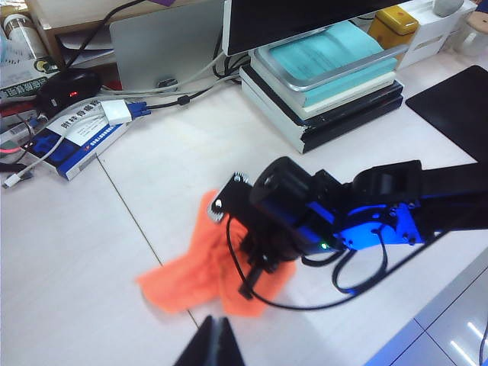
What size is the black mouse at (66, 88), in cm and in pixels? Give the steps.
Physical size ~ 11.1 cm
Opposite edges: (37, 103), (97, 73)
Size in pixels = sqrt((97 - 37)**2 + (103 - 73)**2) = 67 px
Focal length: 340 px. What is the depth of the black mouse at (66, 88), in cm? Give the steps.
Distance = focal length * physical size / size in pixels = 340 * 11.1 / 67 = 56.3 cm
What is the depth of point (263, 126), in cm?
69.4
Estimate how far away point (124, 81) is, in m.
0.644
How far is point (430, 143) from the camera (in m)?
0.726
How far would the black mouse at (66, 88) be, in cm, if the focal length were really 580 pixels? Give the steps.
Distance = focal length * physical size / size in pixels = 580 * 11.1 / 67 = 96.1 cm
